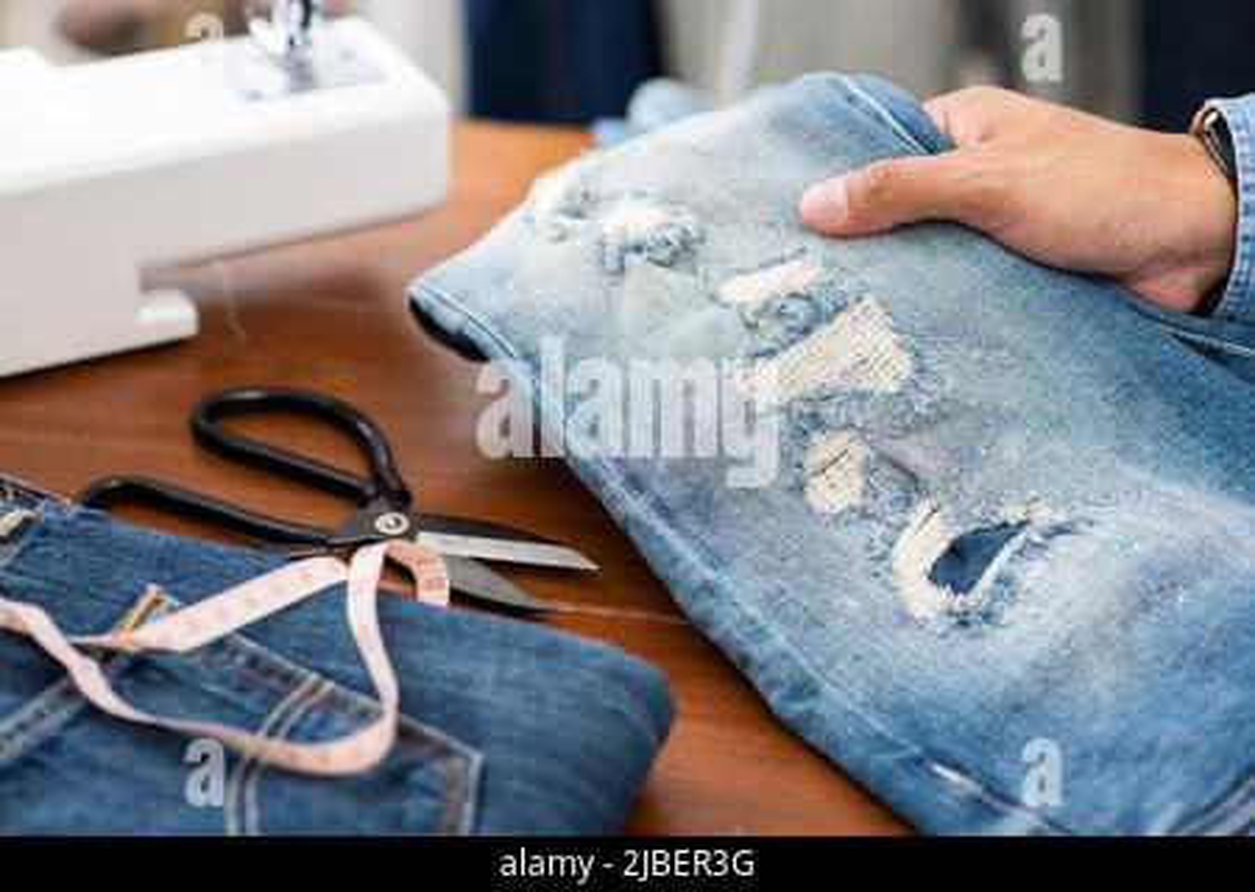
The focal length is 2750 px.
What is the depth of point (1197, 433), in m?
0.956
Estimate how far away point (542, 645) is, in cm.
87.0
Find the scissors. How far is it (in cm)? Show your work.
Location: (358, 489)
Edge pixels: (96, 483), (592, 567)
Size in the image = sqrt((592 - 96)^2 + (567 - 483)^2) = 503 px
Actual size: about 17.8 cm
Depth = focal length * actual size / size in the image = 2750 * 17.8 / 503 = 97.3 cm
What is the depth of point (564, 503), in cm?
100.5
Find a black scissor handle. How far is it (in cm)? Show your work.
Location: (202, 511)
Edge pixels: (90, 486), (330, 539)
Size in the image = sqrt((330 - 90)^2 + (539 - 486)^2) = 246 px
Actual size: about 8.7 cm
Depth = focal length * actual size / size in the image = 2750 * 8.7 / 246 = 97.3 cm
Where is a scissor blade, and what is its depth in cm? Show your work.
Location: (497, 544)
Edge pixels: (422, 531), (595, 564)
Size in the image = sqrt((595 - 422)^2 + (564 - 531)^2) = 176 px
Actual size: about 6.2 cm
Depth = focal length * actual size / size in the image = 2750 * 6.2 / 176 = 96.9 cm
